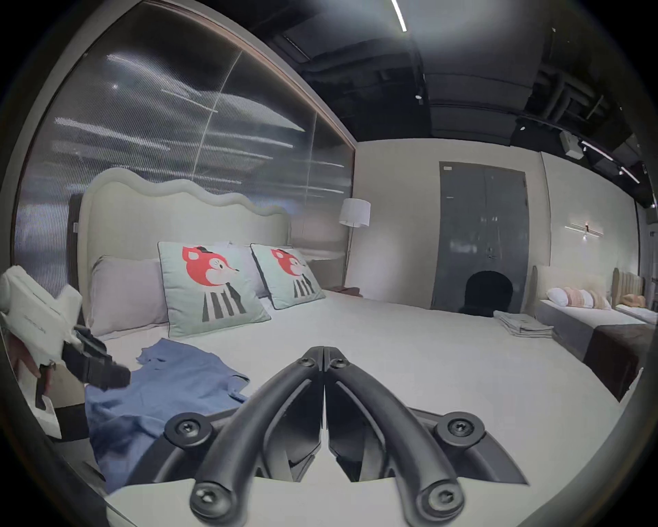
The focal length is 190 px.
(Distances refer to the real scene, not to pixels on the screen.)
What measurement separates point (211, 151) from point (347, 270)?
249.1cm

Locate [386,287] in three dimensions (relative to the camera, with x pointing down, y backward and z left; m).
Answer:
(0.338, -2.802, -0.851)

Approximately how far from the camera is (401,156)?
262.8 cm

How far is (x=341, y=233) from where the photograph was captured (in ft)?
9.292

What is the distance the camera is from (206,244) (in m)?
0.994

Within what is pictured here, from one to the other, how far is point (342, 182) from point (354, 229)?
0.767m

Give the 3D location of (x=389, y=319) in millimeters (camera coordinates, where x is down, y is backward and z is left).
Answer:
(275, -916, -301)

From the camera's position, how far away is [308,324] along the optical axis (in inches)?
31.17

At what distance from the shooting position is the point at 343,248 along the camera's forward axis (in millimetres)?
2924

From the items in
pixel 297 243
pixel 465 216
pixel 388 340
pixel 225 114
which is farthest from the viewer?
pixel 465 216

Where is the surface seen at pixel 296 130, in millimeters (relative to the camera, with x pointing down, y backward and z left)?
(-1378, -1691, 335)

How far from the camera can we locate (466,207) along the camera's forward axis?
7.306 ft

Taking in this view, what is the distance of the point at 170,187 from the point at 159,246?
43.9 cm

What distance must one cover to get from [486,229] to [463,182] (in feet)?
2.423

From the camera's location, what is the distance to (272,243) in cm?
149.4

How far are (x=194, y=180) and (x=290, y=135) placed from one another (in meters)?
1.132

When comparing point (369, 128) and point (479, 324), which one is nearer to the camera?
point (479, 324)

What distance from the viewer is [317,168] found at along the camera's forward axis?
6.911ft

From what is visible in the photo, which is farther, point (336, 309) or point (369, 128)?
point (369, 128)

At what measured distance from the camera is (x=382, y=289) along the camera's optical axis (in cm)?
282.9

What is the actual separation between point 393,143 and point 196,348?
346.2cm

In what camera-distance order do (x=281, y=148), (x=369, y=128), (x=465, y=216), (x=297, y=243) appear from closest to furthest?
1. (x=281, y=148)
2. (x=297, y=243)
3. (x=465, y=216)
4. (x=369, y=128)

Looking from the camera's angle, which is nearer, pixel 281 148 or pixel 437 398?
pixel 437 398
